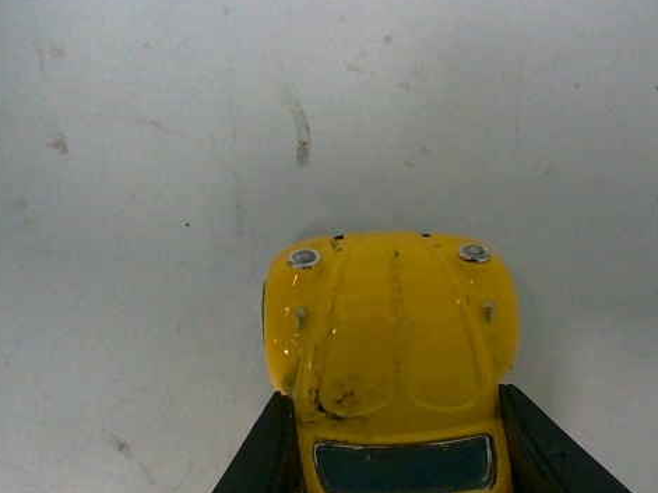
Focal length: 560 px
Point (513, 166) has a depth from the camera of 12 centimetres.
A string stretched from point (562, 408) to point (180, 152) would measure 10 centimetres.
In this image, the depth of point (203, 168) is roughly 12 centimetres.
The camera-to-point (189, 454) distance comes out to 12 centimetres.
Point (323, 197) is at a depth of 12 centimetres.
